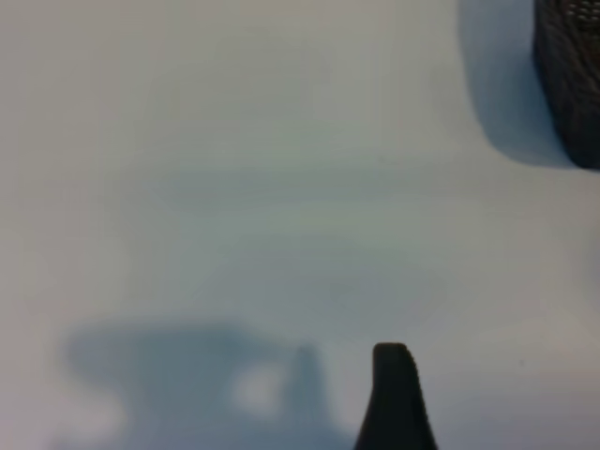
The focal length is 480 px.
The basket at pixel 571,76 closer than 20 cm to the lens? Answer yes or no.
No.
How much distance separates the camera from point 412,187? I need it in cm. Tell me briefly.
About 35 cm from the camera.
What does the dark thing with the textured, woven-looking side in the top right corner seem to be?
Part of a basket
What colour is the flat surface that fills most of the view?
Pale greyish white
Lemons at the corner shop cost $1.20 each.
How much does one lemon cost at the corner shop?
$1.20
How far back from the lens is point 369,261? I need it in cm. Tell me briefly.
Around 32 cm.
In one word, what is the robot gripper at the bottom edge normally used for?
Grasping
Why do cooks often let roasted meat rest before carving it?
Resting helps the meat keep more of its juices when it is cut.
